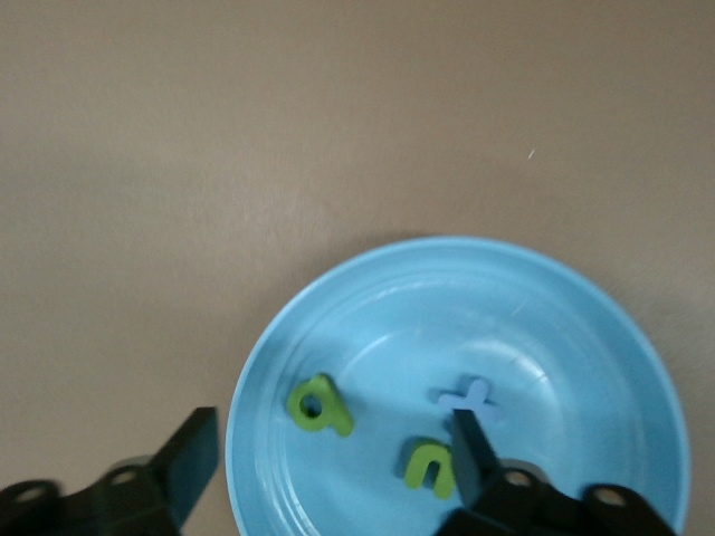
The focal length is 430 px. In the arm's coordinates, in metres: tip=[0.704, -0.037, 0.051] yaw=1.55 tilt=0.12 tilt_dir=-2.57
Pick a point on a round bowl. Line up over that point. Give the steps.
Round bowl: pixel (318, 407)
Spot straight below the gripper: (346, 401)
Gap right in the picture ≈ -0.014 m
Gap up in the picture ≈ -0.003 m
Picture right, in the arm's axes = (cos(yaw), sin(yaw)) = (cos(1.55), sin(1.55)) = (0.021, 1.000)
Picture up, in the arm's axes = (-sin(yaw), cos(yaw)) = (-1.000, 0.021)
Move = gap right · picture right + gap up · picture up = -0.014 · (0.021, 1.000) + (-0.003) · (-1.000, 0.021) = (0.003, -0.014) m
Goal = tip + move = (0.704, -0.037) + (0.003, -0.014) = (0.707, -0.051) m
Length of the move = √(0.003² + (-0.014)²) = 0.014 m
Lined up before the move (within 0.02 m)? 0.014 < 0.02, so yes
